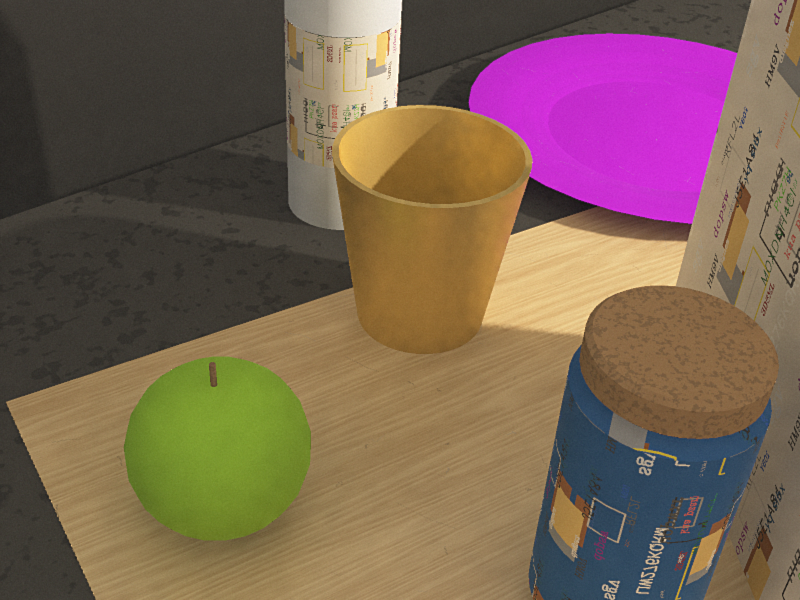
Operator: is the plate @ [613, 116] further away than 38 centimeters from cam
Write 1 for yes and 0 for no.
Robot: 1
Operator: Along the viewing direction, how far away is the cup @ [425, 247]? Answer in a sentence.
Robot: Measured from the camera, the cup @ [425, 247] is 45.6 centimeters away.
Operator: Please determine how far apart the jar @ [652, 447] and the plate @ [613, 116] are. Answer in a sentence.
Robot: The segment joining the jar @ [652, 447] and the plate @ [613, 116] has a length of 42.7 centimeters.
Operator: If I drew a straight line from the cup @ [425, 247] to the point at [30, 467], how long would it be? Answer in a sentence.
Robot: The point at [30, 467] lies at a distance from the cup @ [425, 247] of about 19.1 centimeters.
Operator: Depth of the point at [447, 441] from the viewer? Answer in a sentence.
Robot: The distance from the camera to the point at [447, 441] comes out to 46.2 centimeters.
